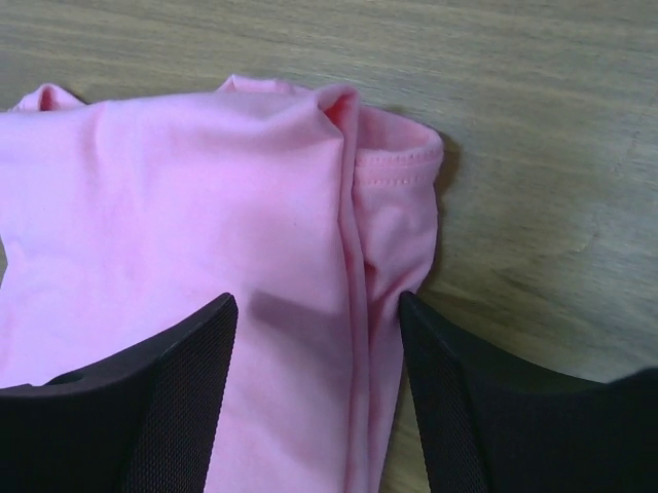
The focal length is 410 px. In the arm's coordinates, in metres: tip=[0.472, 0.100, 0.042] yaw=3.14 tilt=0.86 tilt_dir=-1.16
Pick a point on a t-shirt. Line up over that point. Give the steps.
T-shirt: at (206, 205)
Where the gripper would land: (316, 301)
Error right in the picture ≈ -0.049 m
Error up in the picture ≈ 0.036 m
Picture right, in the arm's axes = (cos(yaw), sin(yaw)) = (cos(3.14), sin(3.14)) = (-1.000, 0.002)
Picture up, in the arm's axes = (-sin(yaw), cos(yaw)) = (-0.002, -1.000)
Move = error right · picture right + error up · picture up = -0.049 · (-1.000, 0.002) + 0.036 · (-0.002, -1.000) = (0.049, -0.036) m
New position = tip + move = (0.472, 0.100) + (0.049, -0.036) = (0.521, 0.064) m
Distance to move = √(0.049² + (-0.036)²) = 0.061 m
Lined up already (within 0.02 m)? 0.061 ≥ 0.02, so no
